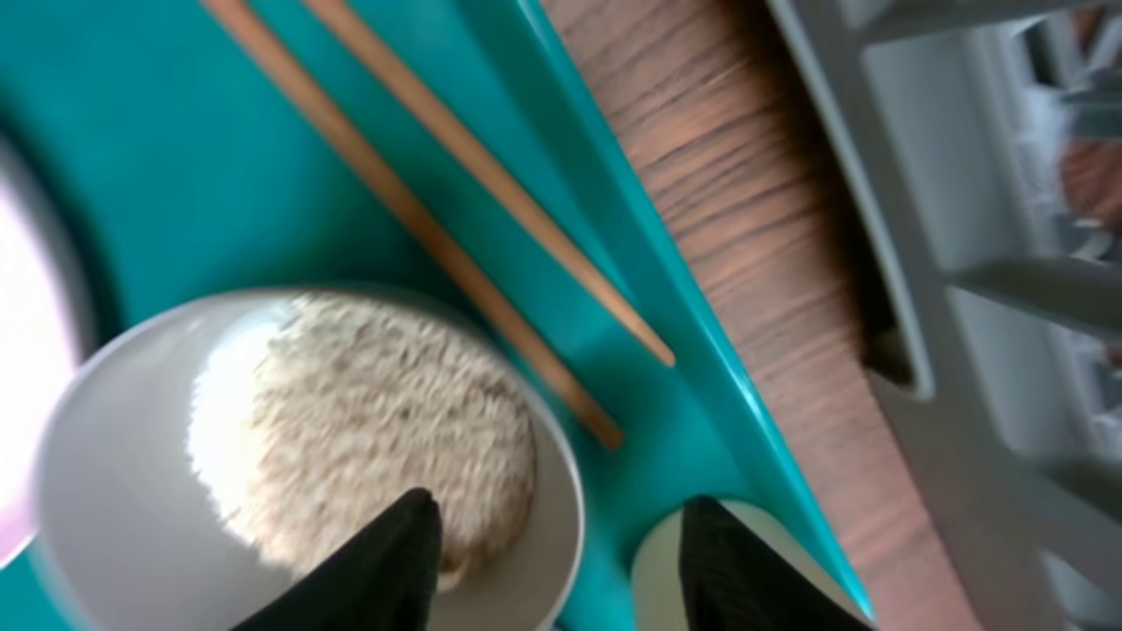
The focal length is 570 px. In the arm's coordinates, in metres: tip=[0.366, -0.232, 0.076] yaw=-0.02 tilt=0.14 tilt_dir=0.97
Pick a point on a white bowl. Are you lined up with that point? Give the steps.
White bowl: at (146, 567)
Going straight down, the gripper lands at: (539, 346)
Gap right in the image ≈ -0.101 m
Gap up in the image ≈ -0.044 m
Image right, in the arm's axes = (cos(yaw), sin(yaw)) = (cos(-0.02), sin(-0.02)) = (1.000, -0.020)
Image up, in the arm's axes = (-sin(yaw), cos(yaw)) = (0.020, 1.000)
Move = gap right · image right + gap up · image up = -0.101 · (1.000, -0.020) + (-0.044) · (0.020, 1.000) = (-0.102, -0.042) m
Goal = tip + move = (0.366, -0.232) + (-0.102, -0.042) = (0.264, -0.274) m
Distance to move = √((-0.102)² + (-0.042)²) = 0.110 m
Lined up (within 0.02 m)? 0.110 ≥ 0.02, so no
